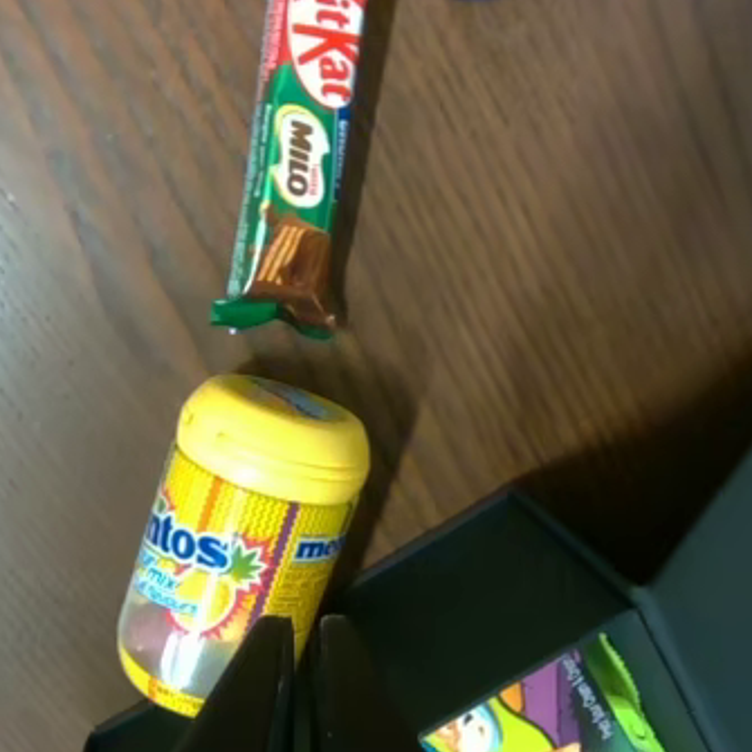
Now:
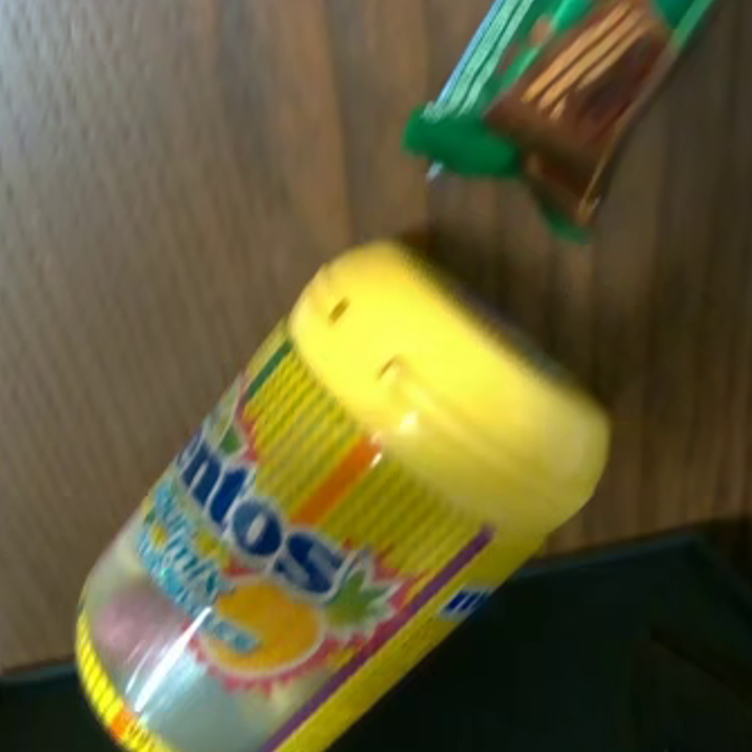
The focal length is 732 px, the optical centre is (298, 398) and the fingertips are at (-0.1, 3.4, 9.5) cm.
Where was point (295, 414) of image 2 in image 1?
[184, 478]
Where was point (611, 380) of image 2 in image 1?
[405, 406]
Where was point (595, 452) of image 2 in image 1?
[359, 447]
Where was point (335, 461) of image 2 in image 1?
[206, 494]
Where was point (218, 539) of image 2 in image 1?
[167, 557]
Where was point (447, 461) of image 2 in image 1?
[258, 475]
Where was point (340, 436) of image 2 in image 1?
[204, 481]
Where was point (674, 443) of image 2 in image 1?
[466, 432]
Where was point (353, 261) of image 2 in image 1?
[196, 393]
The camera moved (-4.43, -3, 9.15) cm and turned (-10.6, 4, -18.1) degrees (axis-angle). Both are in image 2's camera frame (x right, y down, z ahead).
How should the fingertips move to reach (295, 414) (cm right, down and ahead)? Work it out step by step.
Same point in image 1: (184, 478)
Lens distortion: small
With the camera's turn undone = (184, 478) rotated by (10.6, -4, 18.1) degrees = (133, 296)
Shift in x = 133 − 295 = -162 px
Pixels from centre = 133 − 298 = -165 px
Depth = (focal length × move right − pixels from centre × move ahead) ÷ shift = (732 × (-4.43) − (-165) × 9.15) ÷ (-162) = (-3242.76 − (-1509.75)) ÷ (-162) = -1733.01 ÷ (-162) = 10.7 cm
Right of the camera = (x − centre x) × depth ÷ focal length = (295 − 298) × 10.7 ÷ 732 = 0.0 cm
Down from the camera = (y − centre y) × depth ÷ focal length = (414 − 398) × 10.7 ÷ 732 = 0.2 cm
From the fingertips = (right, down, depth) − fingertips = (0.0, 0.2, 10.7) − (-0.1, 3.4, 9.5) = (0.1, -3.2, 1.2) cm
Between the fingers? no
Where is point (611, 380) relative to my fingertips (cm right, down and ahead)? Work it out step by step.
Same point in image 1: (405, 406)
Lens distortion: small
With the camera's turn undone = (405, 406) rotated by (10.6, -4, 18.1) degrees = (368, 297)
Shift in x = 368 − 611 = -243 px
Pixels from centre = 368 − 298 = 70 px
Depth = (focal length × move right − pixels from centre × move ahead) ÷ shift = (732 × (-4.43) − 70 × 9.15) ÷ (-243) = (-3242.76 − 640.5) ÷ (-243) = -3883.26 ÷ (-243) = 16.0 cm
Right of the camera = (x − centre x) × depth ÷ focal length = (611 − 298) × 16.0 ÷ 732 = 6.8 cm
Down from the camera = (y − centre y) × depth ÷ focal length = (380 − 398) × 16.0 ÷ 732 = -0.4 cm
From the fingertips = (right, down, depth) − fingertips = (6.8, -0.4, 16.0) − (-0.1, 3.4, 9.5) = (6.9, -3.8, 6.5) cm
Between the fingers? no
